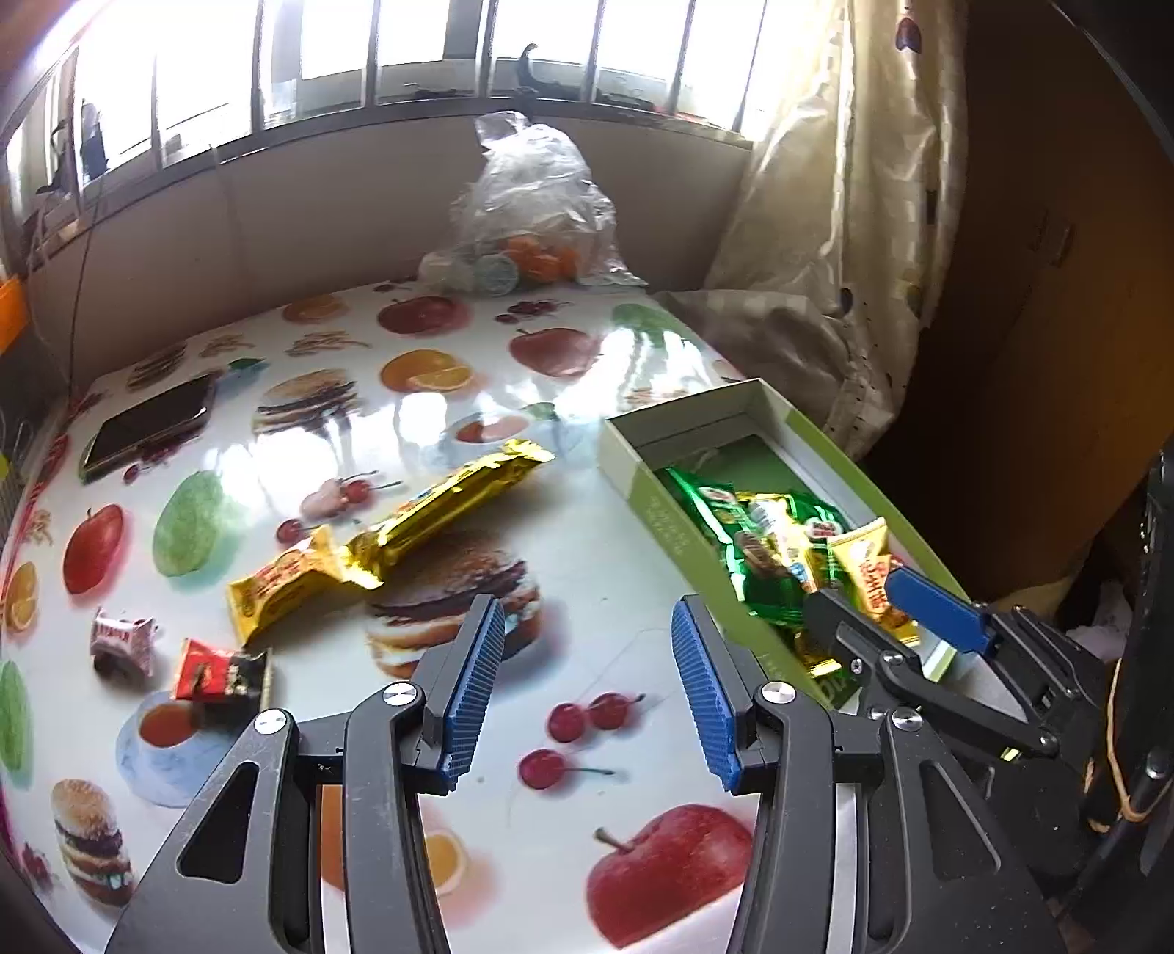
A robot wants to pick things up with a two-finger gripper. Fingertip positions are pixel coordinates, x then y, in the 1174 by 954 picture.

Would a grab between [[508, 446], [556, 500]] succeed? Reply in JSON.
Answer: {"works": false, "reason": "off_balance"}

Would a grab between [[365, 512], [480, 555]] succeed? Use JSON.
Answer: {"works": true}

